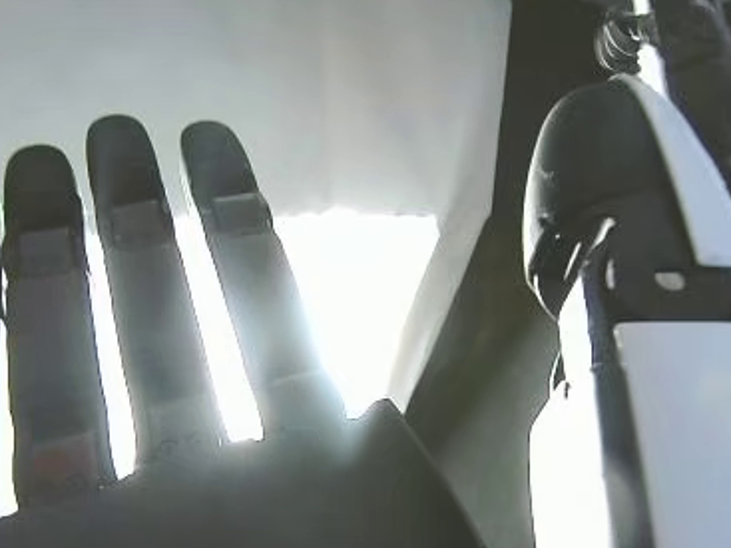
How much farther off is the spot at pixel (451, 40) than the spot at pixel (267, 26)? Use inches.
Answer: 4.6
Which is nearer in depth, the spot at pixel (273, 174) or the spot at pixel (498, 164)?
Answer: spot at pixel (273, 174)
Nearer to camera: the spot at pixel (518, 82), or the spot at pixel (285, 98)?
Answer: spot at pixel (285, 98)
Checking: how far is the spot at pixel (504, 417) from my camera right now? Use inches.
Answer: 31.1
Judging from the image, how far is the spot at pixel (518, 82) from the spot at pixel (504, 417)? Use inches.
Answer: 15.2
How long would a straight line from the spot at pixel (451, 40) to the spot at pixel (267, 26) be? Use inches.
Answer: 7.8
How far do you reckon the spot at pixel (285, 98) is from the spot at pixel (498, 164)? Use inches.
Answer: 10.5
